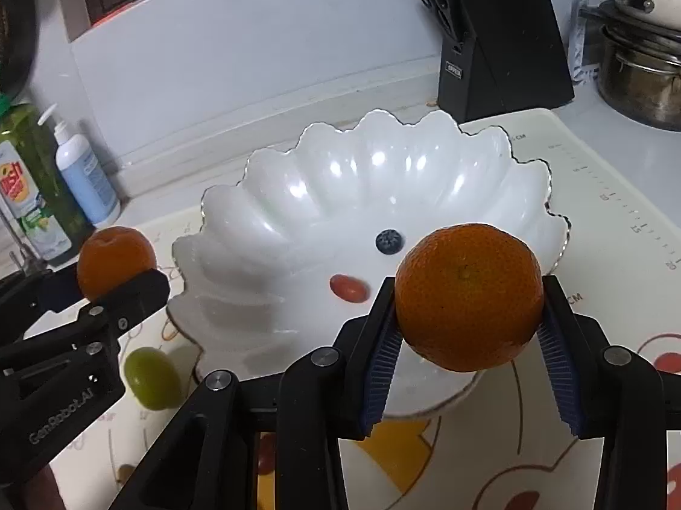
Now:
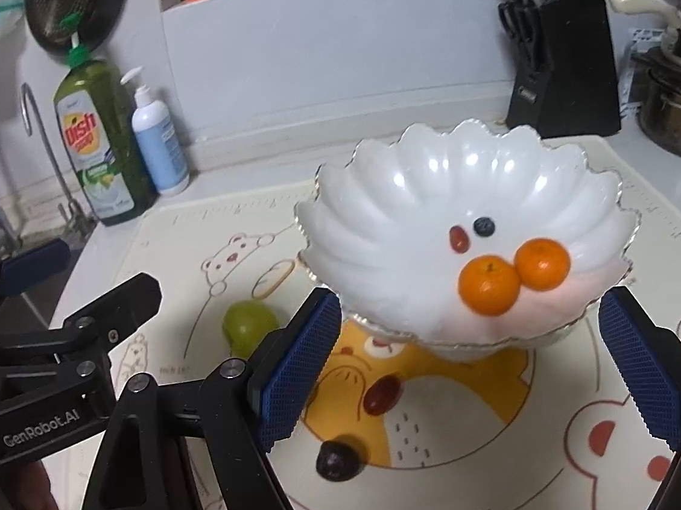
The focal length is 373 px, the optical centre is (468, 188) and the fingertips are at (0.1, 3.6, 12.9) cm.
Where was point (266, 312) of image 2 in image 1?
[163, 361]
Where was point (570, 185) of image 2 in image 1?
[493, 181]
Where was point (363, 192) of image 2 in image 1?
[257, 211]
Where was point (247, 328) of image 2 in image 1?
[139, 380]
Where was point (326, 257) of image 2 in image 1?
[204, 299]
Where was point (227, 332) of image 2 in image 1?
[128, 382]
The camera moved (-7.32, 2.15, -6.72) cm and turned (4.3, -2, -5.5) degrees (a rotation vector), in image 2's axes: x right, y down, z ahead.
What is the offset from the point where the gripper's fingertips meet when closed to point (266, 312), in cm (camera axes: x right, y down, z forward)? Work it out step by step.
Same point in image 1: (163, 361)
Lens distortion: too large to triangulate
Depth by eye ≈ 23.5 cm
Right of the camera ≈ -14.9 cm
Down from the camera ≈ 9.2 cm
Offset = (right, down, depth) - fingertips = (-14.9, 9.2, 23.5) - (0.1, 3.6, 12.9) = (-15.0, 5.6, 10.6) cm
Between the fingers? no
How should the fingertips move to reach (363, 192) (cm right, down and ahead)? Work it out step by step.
Same point in image 1: (257, 211)
Lens distortion: too large to triangulate
Depth by eye ≈ 36.9 cm
Right of the camera ≈ -10.7 cm
Down from the camera ≈ 0.4 cm
Offset = (right, down, depth) - fingertips = (-10.7, 0.4, 36.9) - (0.1, 3.6, 12.9) = (-10.8, -3.2, 24.0) cm
Between the fingers? no
